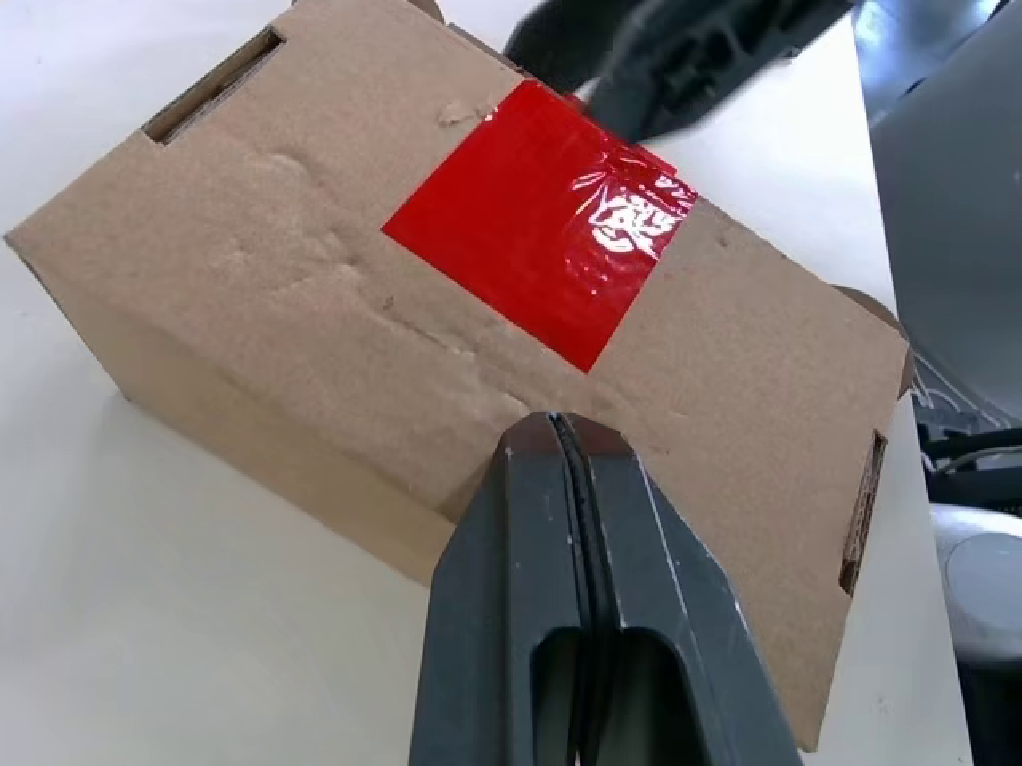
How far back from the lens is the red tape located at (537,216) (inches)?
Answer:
4.6 in
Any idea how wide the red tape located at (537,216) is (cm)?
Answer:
4.3 cm
